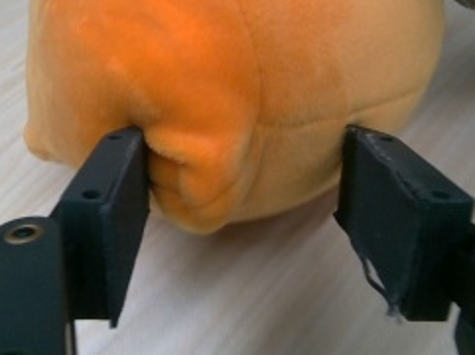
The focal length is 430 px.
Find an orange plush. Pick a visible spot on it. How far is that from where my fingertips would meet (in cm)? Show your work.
Where the fingertips would meet: at (247, 166), depth ≈ 11.4 cm
Orange plush: at (235, 34), depth ≈ 10.0 cm
Ahead = object depth - fingertip depth = 10.0 - 11.4 = -1.4 cm
Right of the fingertips ≈ -0.4 cm
Down from the fingertips ≈ -3.2 cm
Distance = sqrt(ahead^2 + right^2 + down^2) = sqrt((-1.4)^2 + (-0.4)^2 + (-3.2)^2) = 3.5 cm
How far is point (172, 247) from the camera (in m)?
0.16
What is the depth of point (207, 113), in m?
0.10
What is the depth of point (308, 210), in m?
0.16
